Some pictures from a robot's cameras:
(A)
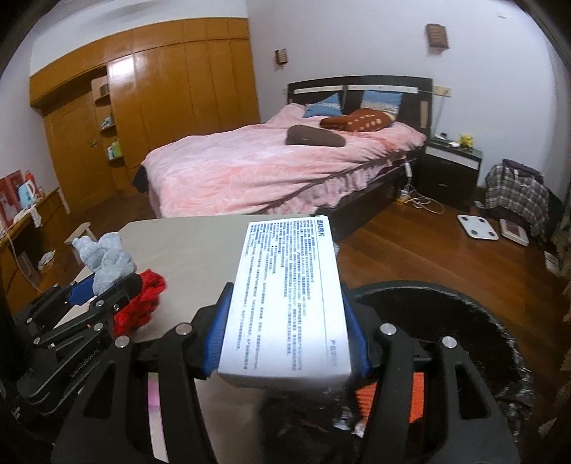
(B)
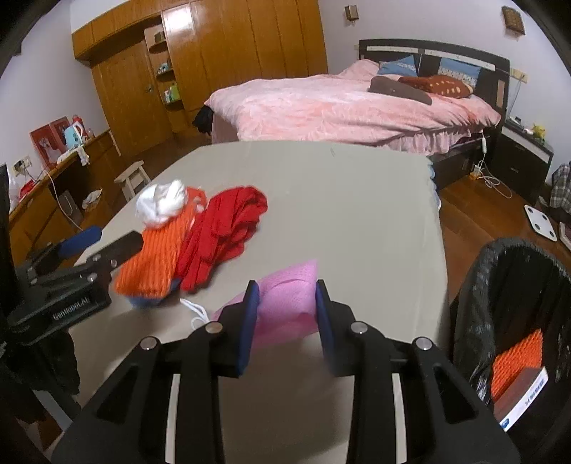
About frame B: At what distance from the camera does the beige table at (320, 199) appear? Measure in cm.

28.3 centimetres

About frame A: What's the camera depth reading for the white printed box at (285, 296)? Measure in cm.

9.6 centimetres

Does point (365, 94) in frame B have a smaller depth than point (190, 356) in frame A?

No

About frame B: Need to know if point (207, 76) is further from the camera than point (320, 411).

Yes

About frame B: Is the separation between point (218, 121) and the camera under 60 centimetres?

No

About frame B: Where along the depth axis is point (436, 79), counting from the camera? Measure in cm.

97.9 centimetres

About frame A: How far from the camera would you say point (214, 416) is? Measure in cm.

16.2 centimetres

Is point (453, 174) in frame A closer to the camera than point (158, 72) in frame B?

Yes

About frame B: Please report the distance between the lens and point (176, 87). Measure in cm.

218.2 centimetres

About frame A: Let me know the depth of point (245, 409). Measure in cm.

17.0 centimetres

